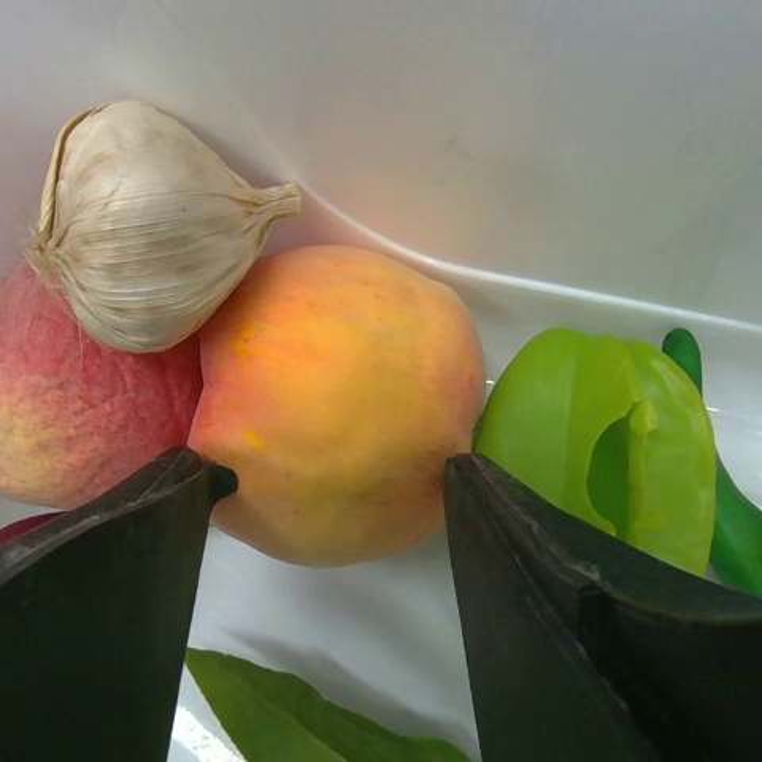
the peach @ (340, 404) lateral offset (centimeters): 0.3 to the right
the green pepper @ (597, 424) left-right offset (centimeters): 5.6 to the right
